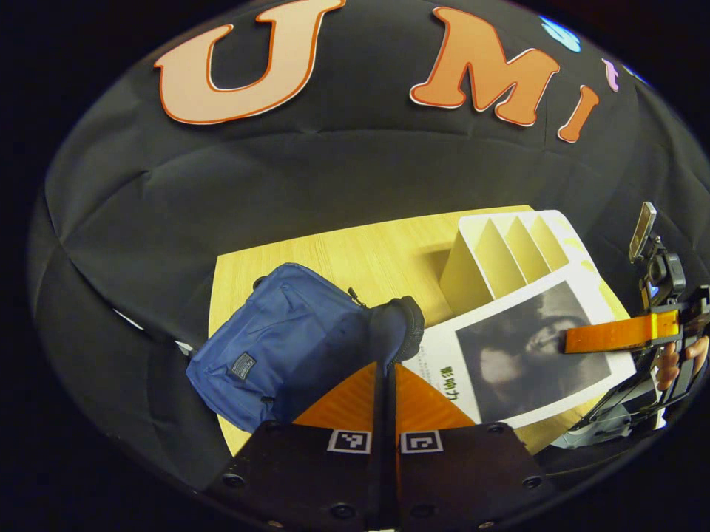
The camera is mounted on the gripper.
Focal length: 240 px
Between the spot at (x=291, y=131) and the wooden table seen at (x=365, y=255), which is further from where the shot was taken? wooden table seen at (x=365, y=255)
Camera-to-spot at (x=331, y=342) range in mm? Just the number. 357
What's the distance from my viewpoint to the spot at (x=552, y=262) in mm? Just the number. 409
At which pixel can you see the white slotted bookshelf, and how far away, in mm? (x=498, y=255), 405 millimeters
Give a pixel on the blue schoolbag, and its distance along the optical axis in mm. (x=276, y=351), 337 millimeters
